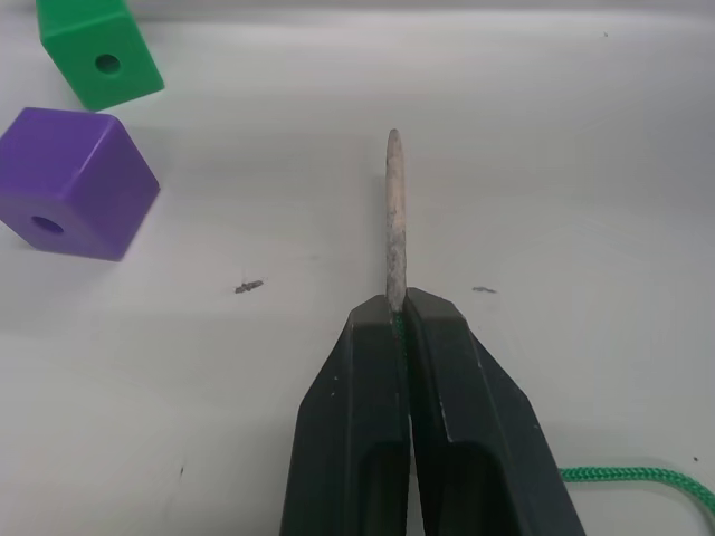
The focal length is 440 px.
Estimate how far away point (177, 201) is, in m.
0.14
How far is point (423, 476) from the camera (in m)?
0.07
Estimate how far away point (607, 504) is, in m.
0.09
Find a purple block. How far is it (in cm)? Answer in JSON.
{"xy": [78, 184], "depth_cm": 10.4}
